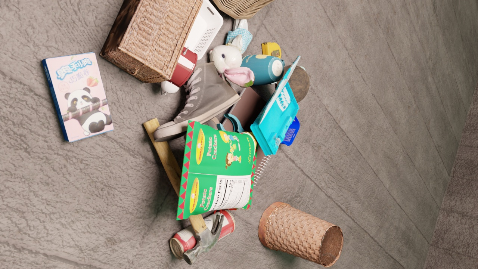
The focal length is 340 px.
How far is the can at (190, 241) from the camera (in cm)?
86.4
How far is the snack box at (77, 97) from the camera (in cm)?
64.2
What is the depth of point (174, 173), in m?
0.767
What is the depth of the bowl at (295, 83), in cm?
104.9
